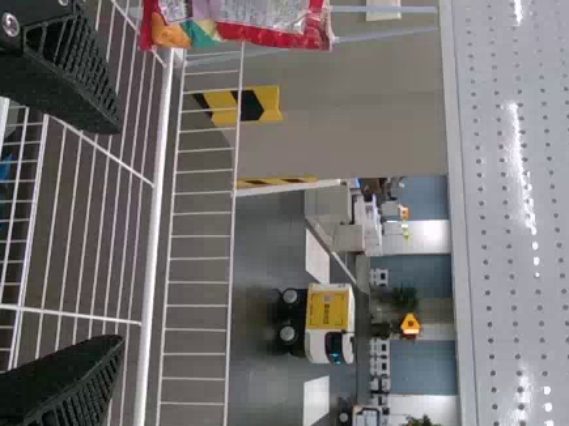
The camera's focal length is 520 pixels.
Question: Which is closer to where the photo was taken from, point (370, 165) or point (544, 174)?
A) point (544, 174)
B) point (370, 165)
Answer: A) point (544, 174)

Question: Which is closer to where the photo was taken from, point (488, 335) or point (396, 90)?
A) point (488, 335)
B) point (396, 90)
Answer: A) point (488, 335)

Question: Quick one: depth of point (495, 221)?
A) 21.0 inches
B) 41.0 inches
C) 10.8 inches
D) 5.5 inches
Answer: A) 21.0 inches

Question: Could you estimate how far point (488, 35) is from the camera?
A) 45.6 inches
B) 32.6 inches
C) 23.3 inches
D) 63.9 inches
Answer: C) 23.3 inches

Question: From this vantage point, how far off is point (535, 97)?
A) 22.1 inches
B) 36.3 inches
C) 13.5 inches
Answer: A) 22.1 inches

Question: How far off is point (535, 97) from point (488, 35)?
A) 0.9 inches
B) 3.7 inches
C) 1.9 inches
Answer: B) 3.7 inches

